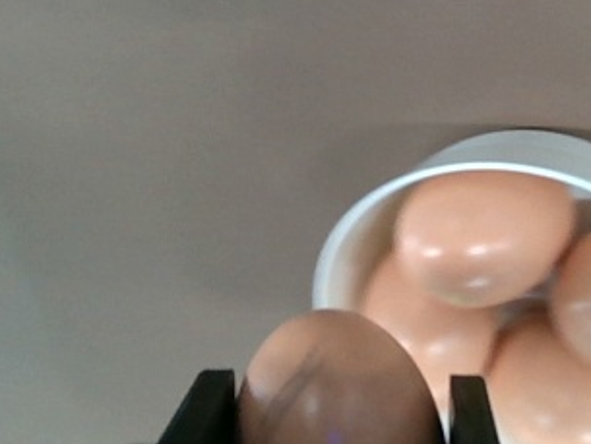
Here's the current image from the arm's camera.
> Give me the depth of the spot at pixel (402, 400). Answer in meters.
Depth: 0.15 m.
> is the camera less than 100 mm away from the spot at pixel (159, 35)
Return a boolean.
false
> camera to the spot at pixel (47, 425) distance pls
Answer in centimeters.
Somewhere near 44 cm.
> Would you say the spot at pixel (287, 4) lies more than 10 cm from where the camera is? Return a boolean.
true
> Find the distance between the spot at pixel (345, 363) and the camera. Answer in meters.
0.15 m or so.
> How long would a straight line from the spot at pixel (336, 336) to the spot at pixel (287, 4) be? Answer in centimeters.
Somewhere around 13 cm.
